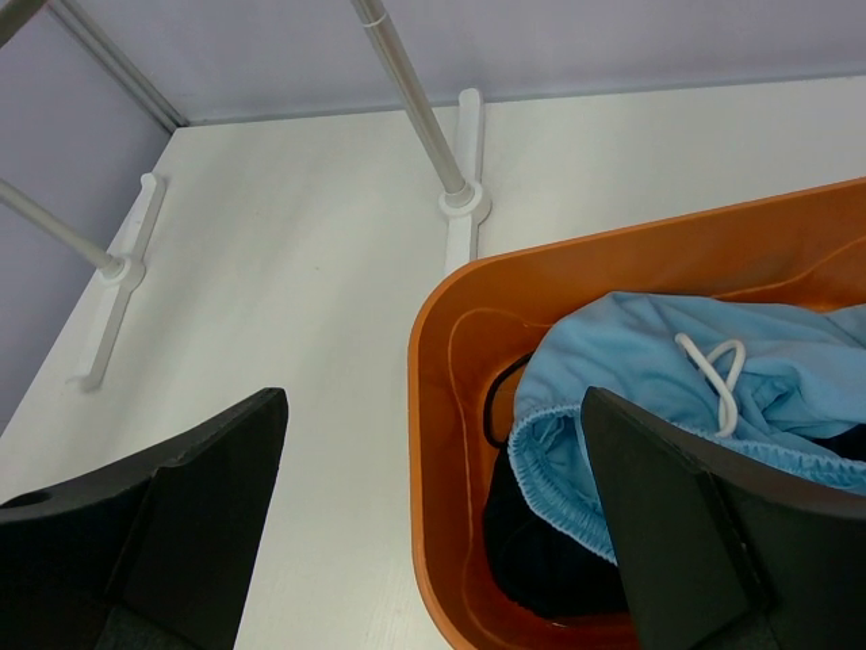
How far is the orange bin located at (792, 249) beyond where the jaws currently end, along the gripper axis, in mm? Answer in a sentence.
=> To be level with the orange bin, the gripper must still advance 217 mm.
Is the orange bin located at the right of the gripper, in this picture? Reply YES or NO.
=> YES
